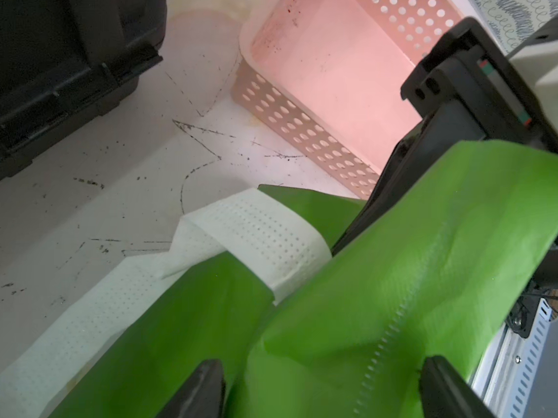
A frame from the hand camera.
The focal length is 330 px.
gripper lateral delta to the black toolbox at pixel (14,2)	Left by 10.7 centimeters.
wrist-cam fingertip alignment to the pink basket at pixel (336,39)	Right by 1.6 centimeters / up by 6.4 centimeters.
gripper-frame vertical shift to the black toolbox	Up by 9.1 centimeters.
the pink basket forward distance from tips along the gripper's pointing direction	34.7 centimeters.
